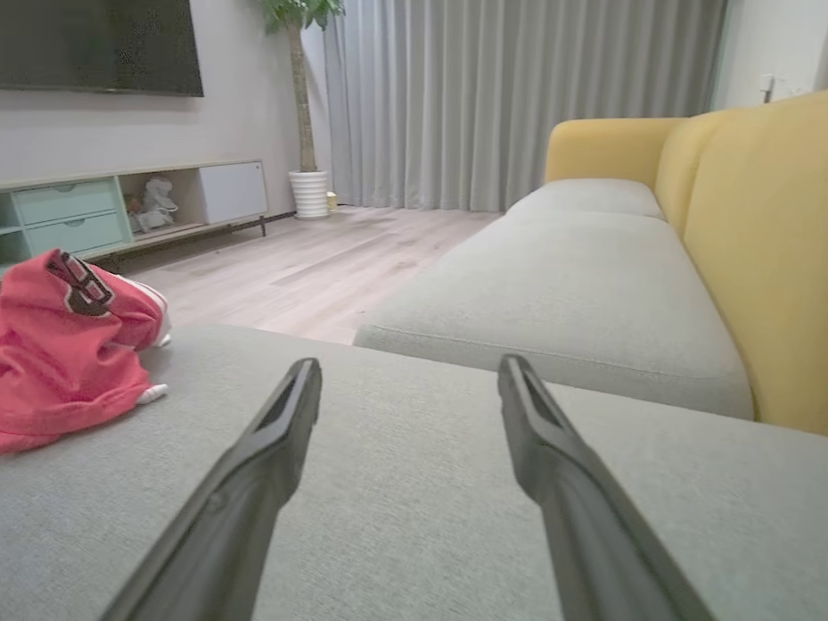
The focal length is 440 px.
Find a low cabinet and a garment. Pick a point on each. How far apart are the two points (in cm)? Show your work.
Low cabinet: pixel (28, 224), depth: about 176.3 cm
Garment: pixel (51, 361), depth: about 37.5 cm
Gap in the image plane: about 133.1 cm
Depth gap = 176.3 - 37.5 = 138.8 cm
Straight-line distance = sqrt(gap in the image plane^2 + depth gap^2) = sqrt(133.1^2 + 138.8^2) = 192.3 cm
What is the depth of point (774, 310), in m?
0.56
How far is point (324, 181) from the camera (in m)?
3.57
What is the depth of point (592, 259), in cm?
86.7
